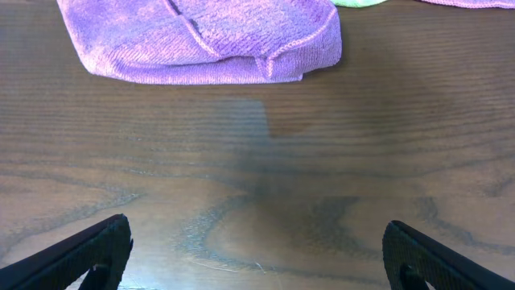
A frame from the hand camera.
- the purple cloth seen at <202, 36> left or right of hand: left
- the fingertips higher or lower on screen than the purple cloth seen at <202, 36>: lower
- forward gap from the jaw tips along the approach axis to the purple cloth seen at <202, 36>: 5.3 inches
